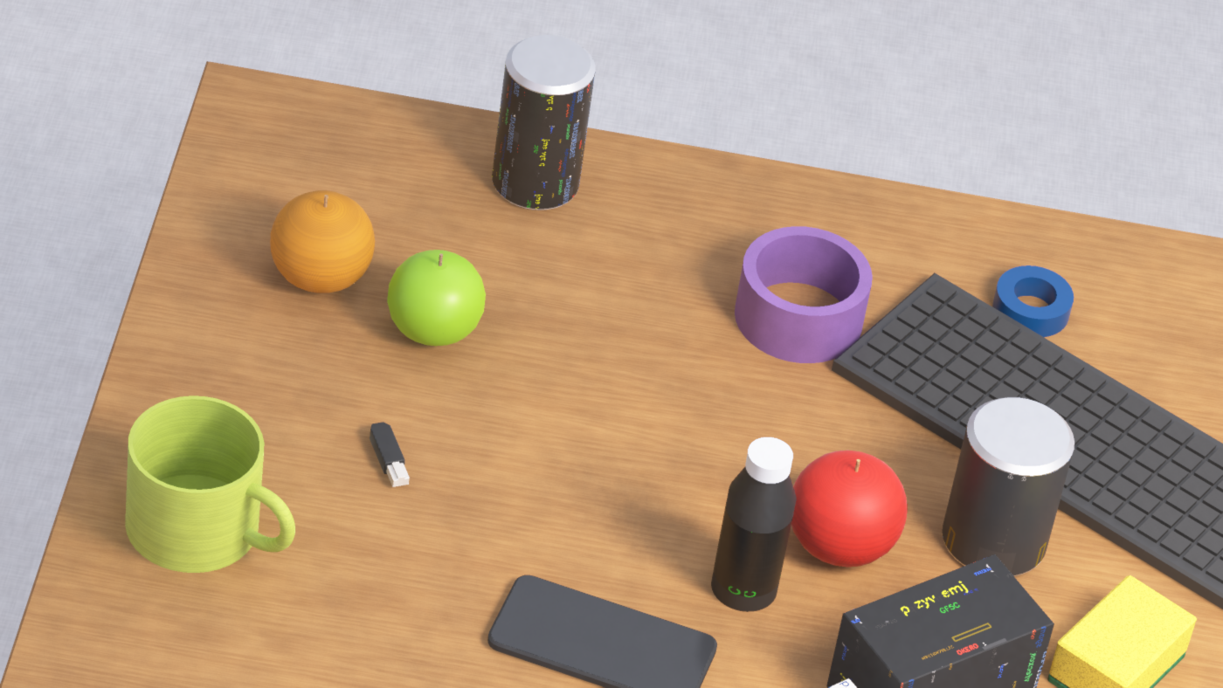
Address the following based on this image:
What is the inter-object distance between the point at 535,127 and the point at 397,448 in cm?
29.0

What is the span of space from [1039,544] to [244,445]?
1.804 ft

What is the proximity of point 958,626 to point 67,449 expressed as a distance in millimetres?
1368

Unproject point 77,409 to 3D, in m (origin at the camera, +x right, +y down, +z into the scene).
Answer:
(-0.508, 0.062, 3.841)

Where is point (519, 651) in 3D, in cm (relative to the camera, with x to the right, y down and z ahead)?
(-6.1, 20.5, 268.8)

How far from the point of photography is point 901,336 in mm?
2935

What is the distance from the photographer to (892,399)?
2.897 meters

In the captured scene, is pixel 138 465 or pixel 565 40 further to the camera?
pixel 565 40

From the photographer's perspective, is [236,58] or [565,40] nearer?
[565,40]

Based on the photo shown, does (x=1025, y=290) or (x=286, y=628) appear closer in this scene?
(x=286, y=628)

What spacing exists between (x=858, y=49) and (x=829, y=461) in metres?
1.652

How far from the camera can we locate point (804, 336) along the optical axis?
9.543 ft

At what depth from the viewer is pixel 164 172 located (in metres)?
4.094

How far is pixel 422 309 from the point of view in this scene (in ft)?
9.367

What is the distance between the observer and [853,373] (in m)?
2.910

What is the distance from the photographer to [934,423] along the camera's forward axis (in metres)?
2.882

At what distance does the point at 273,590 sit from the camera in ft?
8.900

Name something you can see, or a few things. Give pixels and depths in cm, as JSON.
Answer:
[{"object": "keyboard", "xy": [1115, 429], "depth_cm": 289.0}, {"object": "mug", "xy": [198, 486], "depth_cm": 276.8}]
